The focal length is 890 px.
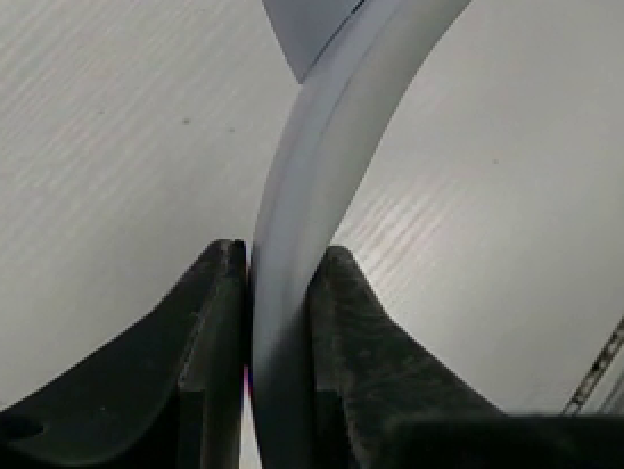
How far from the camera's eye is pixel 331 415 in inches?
3.17

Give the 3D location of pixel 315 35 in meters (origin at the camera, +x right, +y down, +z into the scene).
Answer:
(0.000, -0.030, 0.132)

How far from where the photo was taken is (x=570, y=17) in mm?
382

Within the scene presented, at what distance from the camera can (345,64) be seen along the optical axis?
0.121 metres

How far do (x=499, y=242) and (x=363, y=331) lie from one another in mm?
275

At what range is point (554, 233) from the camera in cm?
38.1

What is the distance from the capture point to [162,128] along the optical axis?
0.311 m

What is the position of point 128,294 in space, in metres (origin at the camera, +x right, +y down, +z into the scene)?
(-0.063, 0.020, 0.309)

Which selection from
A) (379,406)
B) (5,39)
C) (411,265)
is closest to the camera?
(379,406)

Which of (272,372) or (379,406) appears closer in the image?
(379,406)

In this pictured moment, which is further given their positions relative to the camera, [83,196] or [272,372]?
[83,196]

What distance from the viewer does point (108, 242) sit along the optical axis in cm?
30.5

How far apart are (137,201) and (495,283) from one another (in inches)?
5.98

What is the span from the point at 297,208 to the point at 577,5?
30.1 centimetres

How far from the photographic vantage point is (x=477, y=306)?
36.6 cm

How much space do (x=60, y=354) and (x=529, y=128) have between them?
0.684 feet

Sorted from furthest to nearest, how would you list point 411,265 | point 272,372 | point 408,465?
1. point 411,265
2. point 272,372
3. point 408,465

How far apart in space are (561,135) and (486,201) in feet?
0.159

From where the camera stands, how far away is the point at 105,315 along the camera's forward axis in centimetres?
30.5

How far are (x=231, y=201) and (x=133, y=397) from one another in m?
0.239

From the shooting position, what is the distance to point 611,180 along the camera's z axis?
1.289 ft

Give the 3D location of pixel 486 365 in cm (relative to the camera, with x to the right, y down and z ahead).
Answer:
(7.1, 5.3, 36.8)
